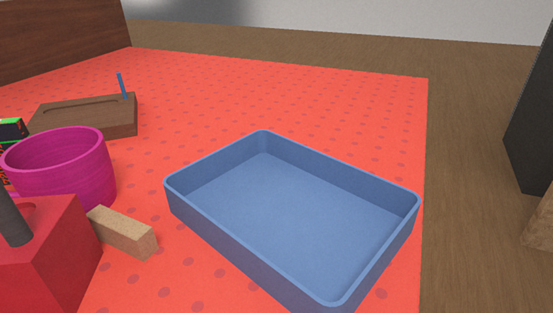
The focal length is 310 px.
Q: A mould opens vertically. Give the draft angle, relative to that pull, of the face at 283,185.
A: around 90 deg
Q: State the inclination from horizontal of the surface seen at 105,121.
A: around 0 deg
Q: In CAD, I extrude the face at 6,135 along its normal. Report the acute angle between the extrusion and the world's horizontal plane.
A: around 0 deg
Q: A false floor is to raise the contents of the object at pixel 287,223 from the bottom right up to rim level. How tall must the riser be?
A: around 3 centimeters
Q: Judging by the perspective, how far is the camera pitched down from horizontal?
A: around 33 deg
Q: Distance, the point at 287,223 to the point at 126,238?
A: around 15 centimeters
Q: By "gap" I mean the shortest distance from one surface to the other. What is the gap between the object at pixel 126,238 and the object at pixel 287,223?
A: around 3 centimeters
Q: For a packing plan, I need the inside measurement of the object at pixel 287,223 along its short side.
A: around 15 centimeters
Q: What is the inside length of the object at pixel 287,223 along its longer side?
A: around 21 centimeters
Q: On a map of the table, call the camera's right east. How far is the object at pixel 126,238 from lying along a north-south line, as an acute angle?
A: around 62 deg
